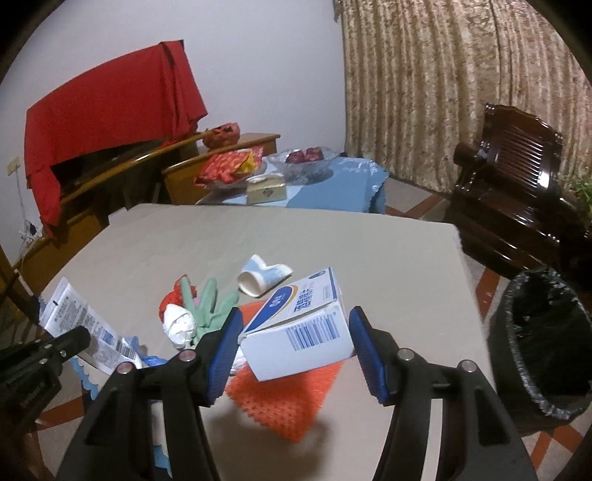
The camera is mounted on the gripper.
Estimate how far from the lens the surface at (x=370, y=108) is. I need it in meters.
1.970 m
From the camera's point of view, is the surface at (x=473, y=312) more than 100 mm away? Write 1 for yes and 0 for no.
1
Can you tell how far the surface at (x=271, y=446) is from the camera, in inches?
7.3 in
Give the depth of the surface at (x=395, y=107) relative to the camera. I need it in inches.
68.4 in
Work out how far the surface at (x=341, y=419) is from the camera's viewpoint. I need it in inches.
8.2 in
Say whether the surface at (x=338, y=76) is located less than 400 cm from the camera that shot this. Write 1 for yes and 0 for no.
1
